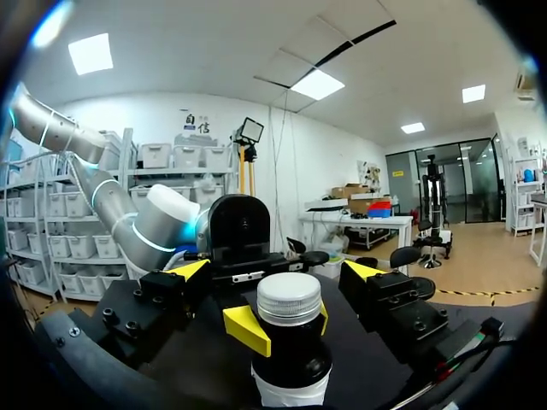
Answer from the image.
Between the spot at (427, 228) and the spot at (250, 305), the lens is nearest to the spot at (250, 305).
Between the spot at (299, 324) and the spot at (332, 234), the lens is nearest to the spot at (299, 324).
Between the spot at (214, 223) and the spot at (302, 121), the lens is nearest to the spot at (214, 223).
distance from the spot at (332, 234) to the spot at (310, 190) is roughly 86 cm
The depth of the spot at (310, 190) is 303 cm.
A straight line from the spot at (427, 228) to the spot at (250, 305) would be 269 cm long.
The vector from the spot at (302, 121) to the spot at (299, 324) has a length of 333 cm.
